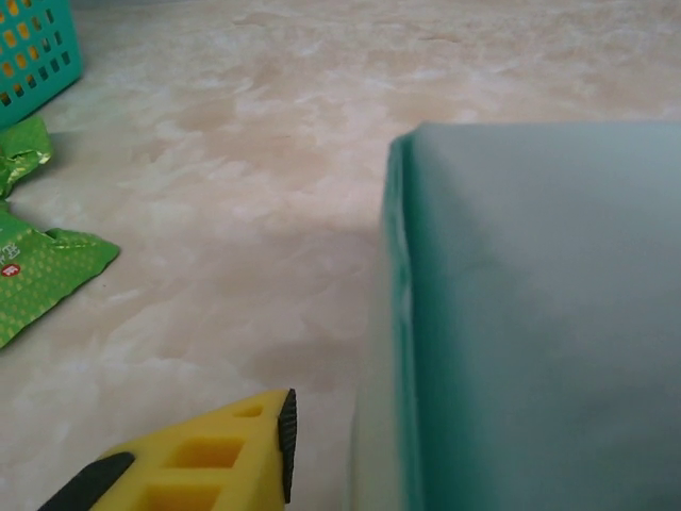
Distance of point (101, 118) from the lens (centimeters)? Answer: 26.7
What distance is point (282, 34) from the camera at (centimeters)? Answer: 32.7
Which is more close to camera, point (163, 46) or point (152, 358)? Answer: point (152, 358)
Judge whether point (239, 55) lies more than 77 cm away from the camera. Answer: No
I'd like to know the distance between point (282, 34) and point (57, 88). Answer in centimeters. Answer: 16.6
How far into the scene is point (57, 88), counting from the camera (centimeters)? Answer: 28.5
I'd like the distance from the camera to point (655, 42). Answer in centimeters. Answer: 27.7
